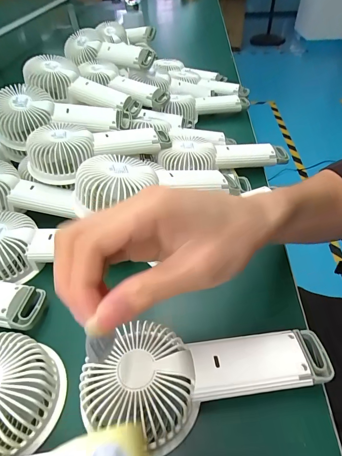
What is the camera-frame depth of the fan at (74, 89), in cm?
47.3
